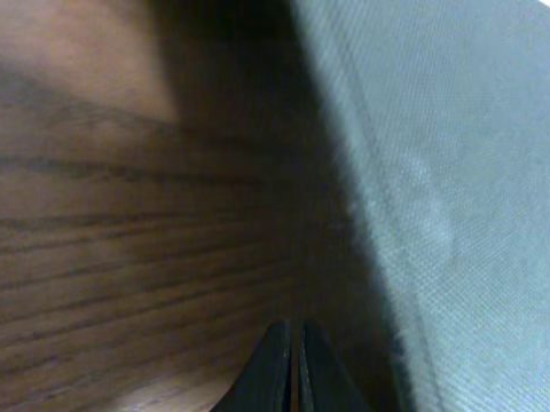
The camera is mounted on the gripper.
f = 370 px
does the spot at (79, 272) exceed 1.6 inches in distance from the camera
True or false?
true
does the spot at (173, 380) exceed 9 inches in distance from the camera
True or false?
false
does the spot at (225, 160) exceed 3 inches in distance from the camera
True or false?
true
does the spot at (5, 298) exceed 7 inches in distance from the camera
True or false?
false
does the spot at (282, 248) exceed 2 inches in distance from the camera
True or false?
true
does the spot at (328, 311) exceed 3 inches in distance from the camera
True or false?
true
the depth at the spot at (213, 326)? I need it in inches. Leave out the unit.
4
